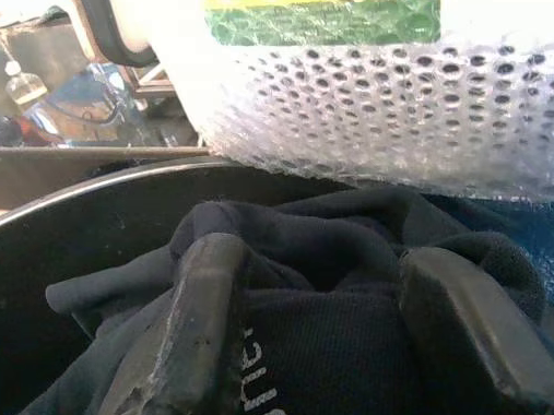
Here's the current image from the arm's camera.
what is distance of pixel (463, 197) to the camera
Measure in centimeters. Approximately 17.5 cm.
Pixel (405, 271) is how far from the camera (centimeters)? Approximately 8.9 cm.
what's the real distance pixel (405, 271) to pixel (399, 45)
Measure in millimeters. Approximately 81 mm.
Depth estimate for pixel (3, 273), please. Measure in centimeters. Approximately 22.7 cm.
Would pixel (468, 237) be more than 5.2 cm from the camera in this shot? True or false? True.
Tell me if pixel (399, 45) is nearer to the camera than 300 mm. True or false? True.
